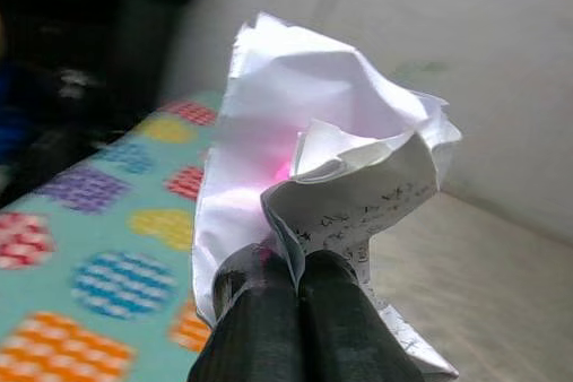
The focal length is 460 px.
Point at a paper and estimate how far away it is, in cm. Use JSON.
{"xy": [347, 139], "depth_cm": 10.6}
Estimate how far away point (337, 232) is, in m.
0.102
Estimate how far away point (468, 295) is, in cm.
86.9
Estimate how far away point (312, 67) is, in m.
0.108
